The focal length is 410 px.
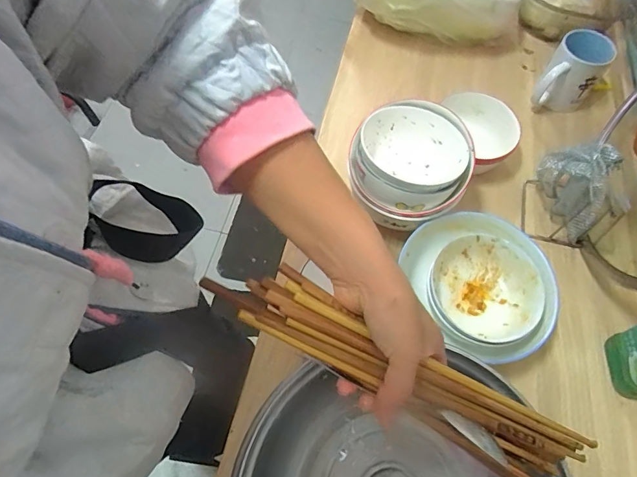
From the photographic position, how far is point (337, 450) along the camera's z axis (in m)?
0.411

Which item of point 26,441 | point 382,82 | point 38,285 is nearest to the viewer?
point 38,285

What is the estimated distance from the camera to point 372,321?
26.4 cm

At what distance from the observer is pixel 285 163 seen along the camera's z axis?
0.259 metres

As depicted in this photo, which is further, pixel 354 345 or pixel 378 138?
pixel 378 138

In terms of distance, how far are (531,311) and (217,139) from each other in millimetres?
381

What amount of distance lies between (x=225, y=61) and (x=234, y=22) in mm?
21

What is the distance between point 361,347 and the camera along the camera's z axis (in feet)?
0.918

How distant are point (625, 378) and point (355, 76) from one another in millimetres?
589

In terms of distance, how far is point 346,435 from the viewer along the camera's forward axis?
1.366ft

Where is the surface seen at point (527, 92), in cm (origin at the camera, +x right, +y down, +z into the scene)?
(35.0, -24.5, 68.9)

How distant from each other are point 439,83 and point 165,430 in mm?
667

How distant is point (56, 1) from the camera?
19.3cm

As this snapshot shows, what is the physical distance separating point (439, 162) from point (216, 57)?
35.7 cm

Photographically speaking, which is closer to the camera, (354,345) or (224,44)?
(224,44)

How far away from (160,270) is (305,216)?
190 mm

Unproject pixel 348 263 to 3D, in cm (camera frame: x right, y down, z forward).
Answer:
(2.0, 1.6, 26.7)

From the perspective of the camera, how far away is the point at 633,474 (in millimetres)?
432

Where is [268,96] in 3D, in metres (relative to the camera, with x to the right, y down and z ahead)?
(-0.030, -0.085, 0.253)

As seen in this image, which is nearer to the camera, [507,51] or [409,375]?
[409,375]

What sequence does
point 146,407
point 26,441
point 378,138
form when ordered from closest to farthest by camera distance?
point 26,441 → point 146,407 → point 378,138

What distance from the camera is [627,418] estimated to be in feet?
1.500

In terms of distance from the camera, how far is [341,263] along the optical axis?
269 millimetres
